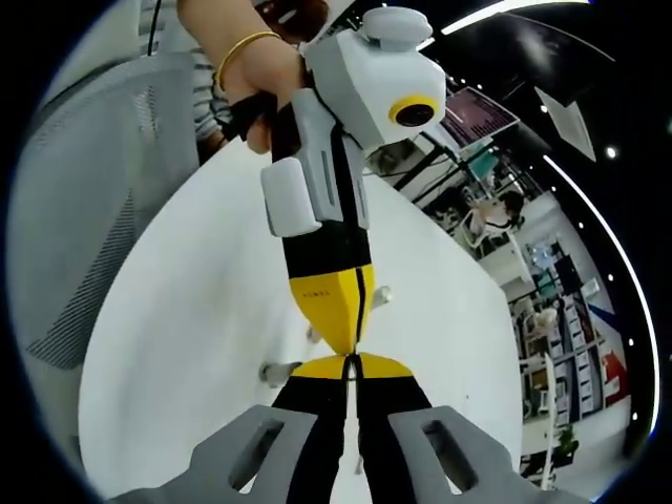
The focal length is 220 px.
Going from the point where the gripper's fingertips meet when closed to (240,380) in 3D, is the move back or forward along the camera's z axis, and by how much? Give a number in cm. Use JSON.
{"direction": "forward", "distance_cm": 3.8}

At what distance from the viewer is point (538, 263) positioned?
3.261 m

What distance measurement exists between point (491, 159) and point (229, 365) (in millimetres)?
2013

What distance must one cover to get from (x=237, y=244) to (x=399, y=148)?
2.298 meters

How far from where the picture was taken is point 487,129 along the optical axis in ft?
1.526

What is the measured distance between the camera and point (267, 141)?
0.397 feet

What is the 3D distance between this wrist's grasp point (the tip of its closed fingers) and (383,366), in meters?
0.039

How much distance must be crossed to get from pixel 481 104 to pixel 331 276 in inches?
31.85

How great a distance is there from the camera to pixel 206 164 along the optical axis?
0.244 metres

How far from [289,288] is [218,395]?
14.1 centimetres

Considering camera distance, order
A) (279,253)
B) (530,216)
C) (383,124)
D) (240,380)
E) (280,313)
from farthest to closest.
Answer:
1. (530,216)
2. (279,253)
3. (280,313)
4. (240,380)
5. (383,124)

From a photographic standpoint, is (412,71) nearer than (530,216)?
Yes

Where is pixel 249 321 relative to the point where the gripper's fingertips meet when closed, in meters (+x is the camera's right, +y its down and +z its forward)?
(-0.099, 0.002, 0.072)

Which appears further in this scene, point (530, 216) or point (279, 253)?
point (530, 216)

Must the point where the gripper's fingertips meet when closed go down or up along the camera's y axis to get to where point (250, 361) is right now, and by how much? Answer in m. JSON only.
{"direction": "down", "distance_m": 0.037}

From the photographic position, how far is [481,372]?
423 millimetres

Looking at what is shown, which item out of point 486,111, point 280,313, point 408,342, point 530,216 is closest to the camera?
point 280,313

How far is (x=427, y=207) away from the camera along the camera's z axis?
226.1cm

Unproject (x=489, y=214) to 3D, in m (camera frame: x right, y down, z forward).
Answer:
(1.446, -0.425, 1.886)

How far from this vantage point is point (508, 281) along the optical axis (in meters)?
2.924

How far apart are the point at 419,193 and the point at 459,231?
643mm

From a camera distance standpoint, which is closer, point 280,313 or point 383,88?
point 383,88

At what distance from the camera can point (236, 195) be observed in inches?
10.06

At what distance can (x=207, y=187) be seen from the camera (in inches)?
9.11

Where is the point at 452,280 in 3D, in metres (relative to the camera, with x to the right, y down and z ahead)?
(0.269, 0.061, 0.521)

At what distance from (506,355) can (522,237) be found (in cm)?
513.9

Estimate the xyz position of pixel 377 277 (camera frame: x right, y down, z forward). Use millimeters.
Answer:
(49, 33, 345)
